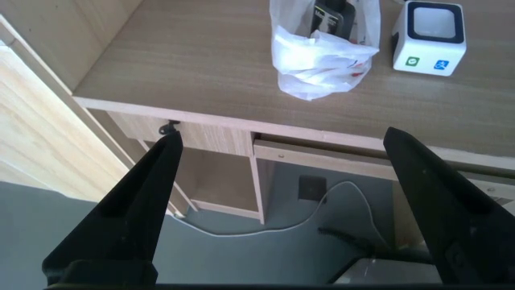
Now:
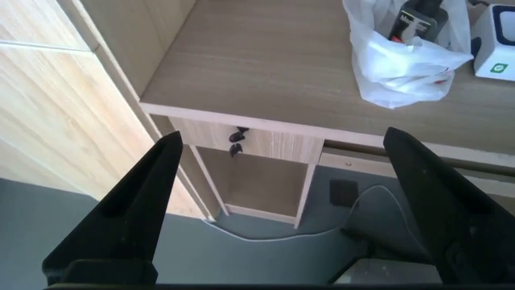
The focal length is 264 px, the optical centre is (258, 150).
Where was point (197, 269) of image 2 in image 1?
[164, 264]
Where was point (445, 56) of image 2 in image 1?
[346, 49]
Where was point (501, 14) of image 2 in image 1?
[415, 10]
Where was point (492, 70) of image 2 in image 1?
[406, 63]
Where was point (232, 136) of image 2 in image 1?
[162, 128]
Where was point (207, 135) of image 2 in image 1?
[146, 129]
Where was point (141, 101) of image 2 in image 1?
[73, 95]
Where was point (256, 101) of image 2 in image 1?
[181, 95]
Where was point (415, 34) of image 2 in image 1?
[328, 28]
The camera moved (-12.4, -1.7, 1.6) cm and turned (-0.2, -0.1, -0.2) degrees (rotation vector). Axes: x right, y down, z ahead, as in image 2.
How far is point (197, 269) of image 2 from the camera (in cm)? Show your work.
Match in image 1: (164, 264)
Lens distortion: small
Without the rotation = (164, 264) rotated by (0.2, 0.1, 0.2) degrees = (164, 263)
Shift in x = 164 - 197 = -33 px
Pixels from centre = 164 - 258 = -94 px
Depth = (focal length * move right - pixels from centre * move ahead) / shift = (264 * (-12.4) - (-94) * 1.6) / (-33) = (-3273.6 - (-150.4)) / (-33) = -3123.2 / (-33) = 94.6 cm
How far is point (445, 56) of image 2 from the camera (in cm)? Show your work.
Match in image 1: (346, 49)
Lens distortion: small
Without the rotation = (346, 49) rotated by (0.2, 0.1, 0.2) degrees = (347, 48)
Shift in x = 347 - 445 = -98 px
Pixels from centre = 347 - 258 = 89 px
Depth = (focal length * move right - pixels from centre * move ahead) / shift = (264 * (-12.4) - 89 * 1.6) / (-98) = (-3273.6 - 142.4) / (-98) = -3416 / (-98) = 34.9 cm
